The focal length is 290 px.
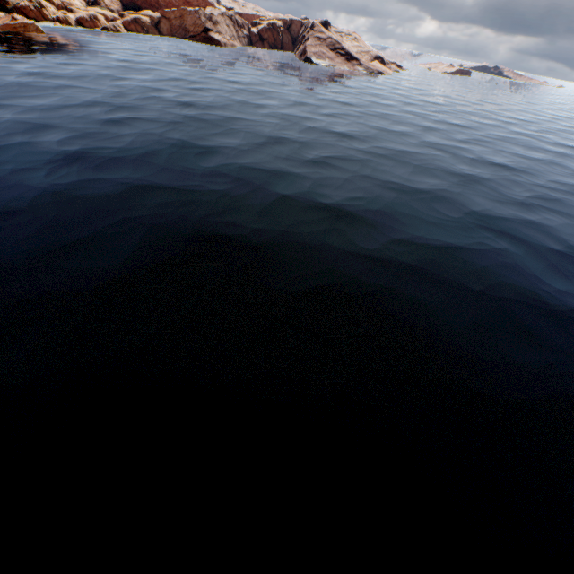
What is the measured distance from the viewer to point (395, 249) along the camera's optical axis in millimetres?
17672

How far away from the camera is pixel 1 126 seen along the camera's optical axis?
23172mm

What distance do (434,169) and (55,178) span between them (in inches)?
1301

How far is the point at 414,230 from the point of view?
1986cm

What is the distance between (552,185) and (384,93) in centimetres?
4647

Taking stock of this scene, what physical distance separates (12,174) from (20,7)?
89081 mm

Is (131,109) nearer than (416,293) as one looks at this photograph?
No

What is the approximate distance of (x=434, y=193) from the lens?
25.3 meters

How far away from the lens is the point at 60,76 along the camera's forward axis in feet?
121

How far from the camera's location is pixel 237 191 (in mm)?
20484

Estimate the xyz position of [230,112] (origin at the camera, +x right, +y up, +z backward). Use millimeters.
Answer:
(-6946, 21615, -35562)

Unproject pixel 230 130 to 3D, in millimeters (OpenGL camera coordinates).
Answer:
(-6034, 16581, -30406)

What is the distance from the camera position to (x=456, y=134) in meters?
43.5

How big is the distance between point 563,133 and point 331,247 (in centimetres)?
7368

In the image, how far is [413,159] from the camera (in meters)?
31.8

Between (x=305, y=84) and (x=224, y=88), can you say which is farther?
(x=305, y=84)

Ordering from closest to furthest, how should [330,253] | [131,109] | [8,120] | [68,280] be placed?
[68,280] < [330,253] < [8,120] < [131,109]

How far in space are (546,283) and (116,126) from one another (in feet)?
118

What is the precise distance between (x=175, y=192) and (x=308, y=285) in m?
11.7

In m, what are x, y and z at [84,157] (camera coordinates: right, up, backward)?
(-14.85, 9.52, -21.08)

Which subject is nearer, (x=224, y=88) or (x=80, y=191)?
(x=80, y=191)

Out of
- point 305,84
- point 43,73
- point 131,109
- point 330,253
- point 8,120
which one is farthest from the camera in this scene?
point 305,84

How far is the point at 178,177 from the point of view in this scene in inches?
822
